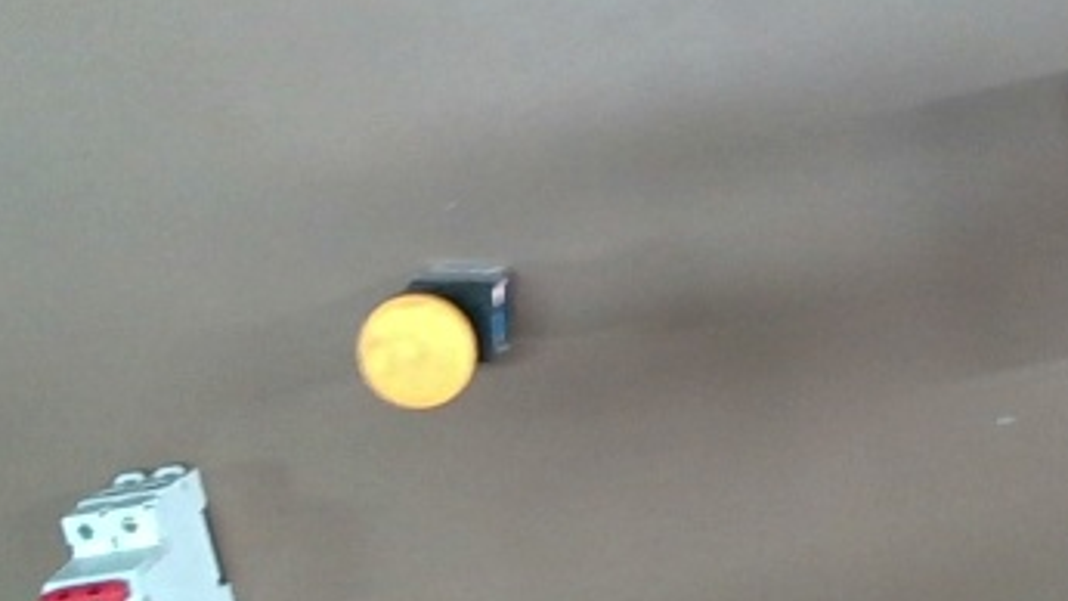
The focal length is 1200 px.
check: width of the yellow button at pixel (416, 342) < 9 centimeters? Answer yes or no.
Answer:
yes
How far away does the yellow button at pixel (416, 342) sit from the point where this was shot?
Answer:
About 0.403 meters.
